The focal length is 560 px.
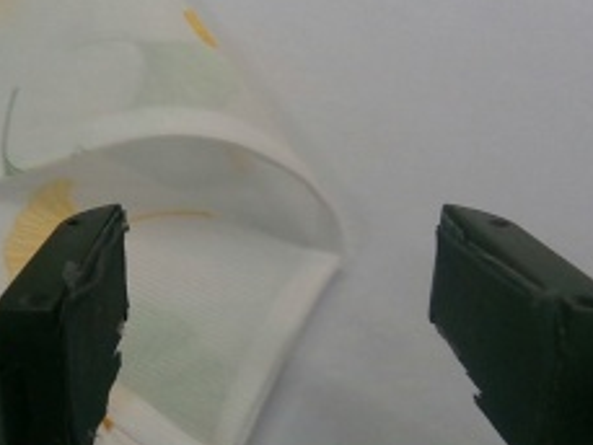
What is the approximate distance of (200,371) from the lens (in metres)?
0.144

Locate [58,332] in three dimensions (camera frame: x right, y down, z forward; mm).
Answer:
(-29, 13, 66)

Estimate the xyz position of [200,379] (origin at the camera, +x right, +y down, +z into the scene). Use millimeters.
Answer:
(-25, 40, 143)

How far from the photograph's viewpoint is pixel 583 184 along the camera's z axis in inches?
7.27

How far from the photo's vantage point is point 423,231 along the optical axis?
0.172m

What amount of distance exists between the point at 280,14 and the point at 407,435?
0.544 ft

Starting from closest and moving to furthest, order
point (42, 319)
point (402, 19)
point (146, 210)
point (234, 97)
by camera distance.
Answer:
point (42, 319) < point (146, 210) < point (234, 97) < point (402, 19)

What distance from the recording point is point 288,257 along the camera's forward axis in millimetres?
164

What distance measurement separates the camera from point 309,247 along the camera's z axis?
16.6 centimetres

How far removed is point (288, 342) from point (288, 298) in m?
0.013

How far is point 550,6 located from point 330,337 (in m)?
0.171

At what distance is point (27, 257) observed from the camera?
15.9 centimetres

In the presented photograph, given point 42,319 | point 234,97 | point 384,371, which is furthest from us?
point 234,97

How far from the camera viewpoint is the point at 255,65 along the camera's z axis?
210 millimetres

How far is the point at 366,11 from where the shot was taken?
0.231 meters

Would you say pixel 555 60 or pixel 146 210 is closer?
pixel 146 210

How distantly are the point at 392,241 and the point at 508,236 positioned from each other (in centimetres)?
8.0

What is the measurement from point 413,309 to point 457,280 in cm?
6.8

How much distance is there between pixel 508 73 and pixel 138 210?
0.461ft

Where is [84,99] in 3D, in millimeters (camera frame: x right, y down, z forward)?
(-78, -45, 198)

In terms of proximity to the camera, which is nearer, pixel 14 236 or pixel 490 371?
pixel 490 371

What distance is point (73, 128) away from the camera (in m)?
0.189

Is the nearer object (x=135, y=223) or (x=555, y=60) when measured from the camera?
(x=135, y=223)
